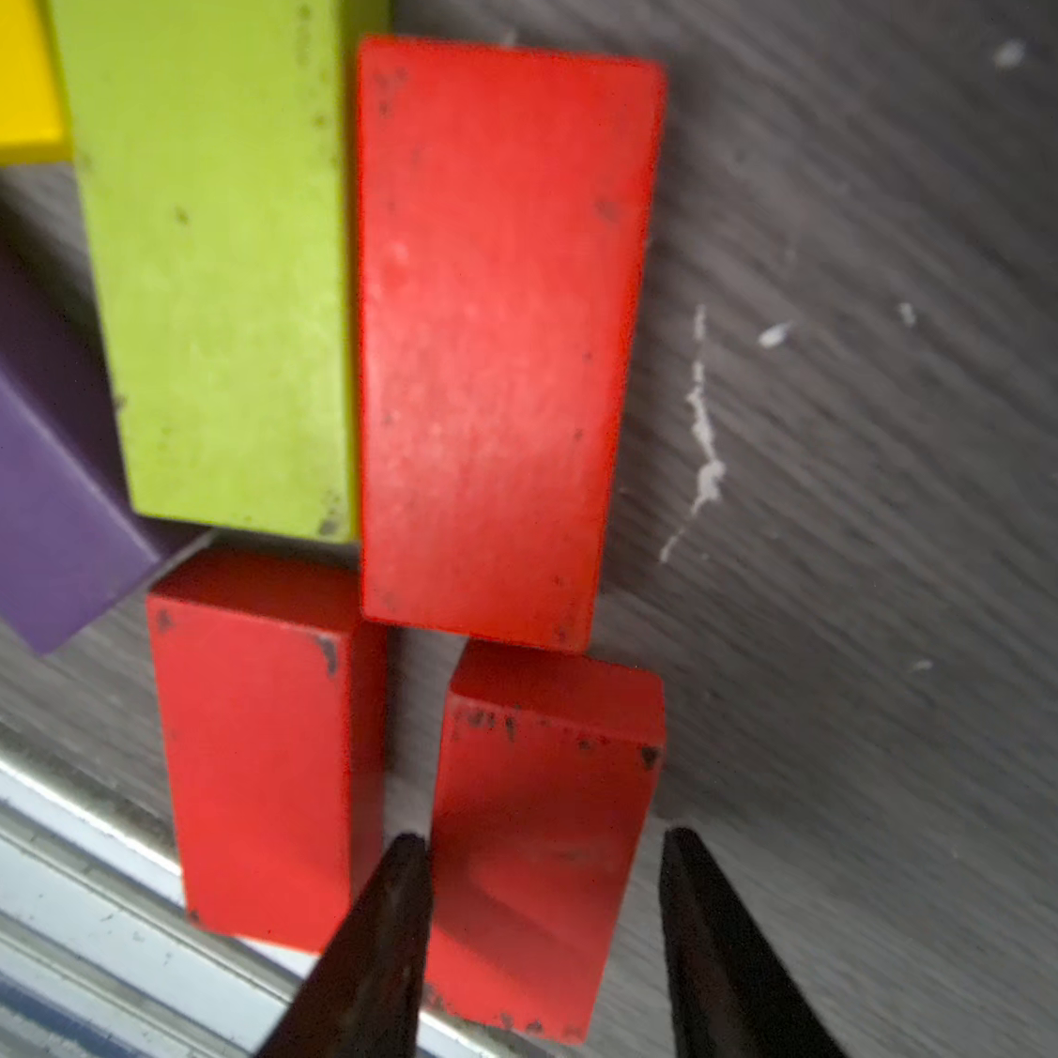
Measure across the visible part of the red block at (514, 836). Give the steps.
Physical size ~ 2.9 cm
Edge pixels: (432, 817), (631, 863)
Size in pixels = sqrt((631 - 432)**2 + (863 - 817)**2) = 204 px
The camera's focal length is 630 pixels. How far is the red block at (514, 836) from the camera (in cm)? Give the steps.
Distance = focal length * physical size / size in pixels = 630 * 2.9 / 204 = 9.0 cm
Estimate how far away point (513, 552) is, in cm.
7.2
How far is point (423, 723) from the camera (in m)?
0.101
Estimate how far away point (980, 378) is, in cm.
7.2
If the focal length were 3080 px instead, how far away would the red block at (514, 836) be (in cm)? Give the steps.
Distance = focal length * physical size / size in pixels = 3080 * 2.9 / 204 = 43.8 cm
